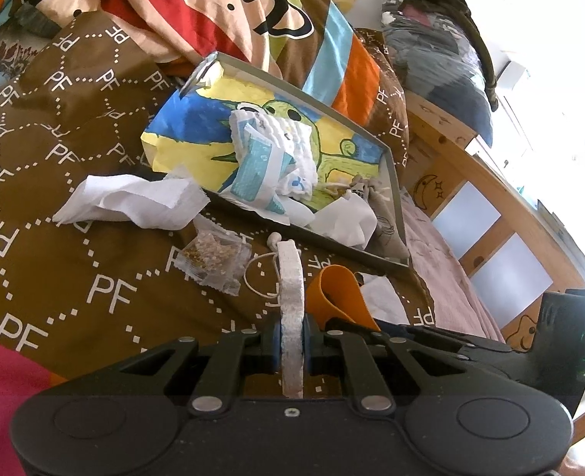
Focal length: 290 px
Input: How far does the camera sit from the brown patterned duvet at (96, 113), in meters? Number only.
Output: 0.270
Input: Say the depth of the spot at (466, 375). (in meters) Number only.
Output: 0.062
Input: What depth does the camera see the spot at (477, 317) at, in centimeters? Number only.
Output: 40.7
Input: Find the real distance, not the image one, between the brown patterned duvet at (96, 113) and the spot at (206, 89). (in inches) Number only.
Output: 6.3
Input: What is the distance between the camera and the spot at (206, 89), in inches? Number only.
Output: 14.3
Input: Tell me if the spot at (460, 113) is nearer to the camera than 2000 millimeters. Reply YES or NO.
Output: YES
